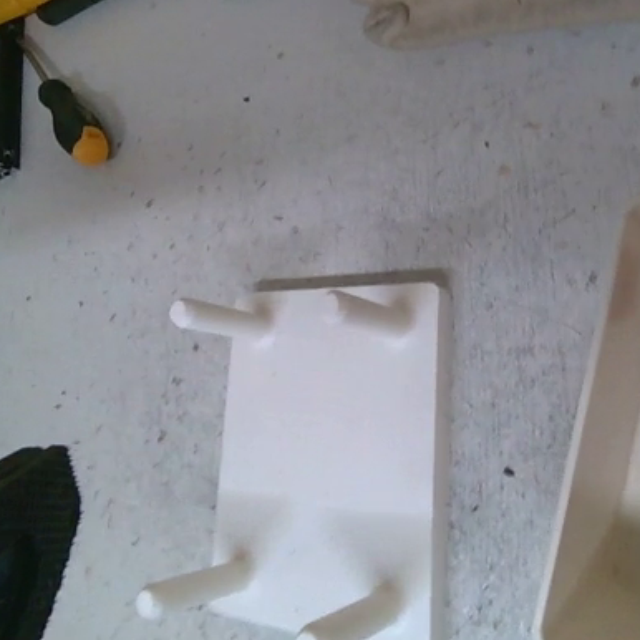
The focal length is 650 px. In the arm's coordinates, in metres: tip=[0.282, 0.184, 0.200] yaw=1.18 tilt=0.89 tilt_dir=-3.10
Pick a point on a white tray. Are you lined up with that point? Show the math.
White tray: pixel (619, 435)
Spot straight below the gripper: (557, 464)
Offset right in the image ≈ 0.012 m
Offset up in the image ≈ 0.009 m
Image right, in the arm's axes = (cos(yaw), sin(yaw)) = (cos(1.18), sin(1.18)) = (0.381, 0.925)
Image up, in the arm's axes = (-sin(yaw), cos(yaw)) = (-0.925, 0.381)
Move = offset right × image right + offset up × image up = 0.012 × (0.381, 0.925) + 0.009 × (-0.925, 0.381) = (-0.004, 0.015) m
Goal = tip + move = (0.282, 0.184) + (-0.004, 0.015) = (0.278, 0.199) m
Distance to move = √((-0.004)² + 0.015²) = 0.016 m
Lined up (within 0.02 m)? 0.016 < 0.02, so yes
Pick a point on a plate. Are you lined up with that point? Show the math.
Plate: pixel (339, 453)
Spot straight below the gripper: (557, 464)
Offset right in the image ≈ -0.114 m
Offset up in the image ≈ 0.005 m
Image right, in the arm's axes = (cos(yaw), sin(yaw)) = (cos(1.18), sin(1.18)) = (0.381, 0.925)
Image up, in the arm's axes = (-sin(yaw), cos(yaw)) = (-0.925, 0.381)
Move = offset right × image right + offset up × image up = -0.114 × (0.381, 0.925) + 0.005 × (-0.925, 0.381) = (-0.048, -0.104) m
Goal = tip + move = (0.282, 0.184) + (-0.048, -0.104) = (0.234, 0.080) m
Distance to move = √((-0.048)² + (-0.104)²) = 0.115 m
Lined up (within 0.02 m)? 0.115 ≥ 0.02, so no
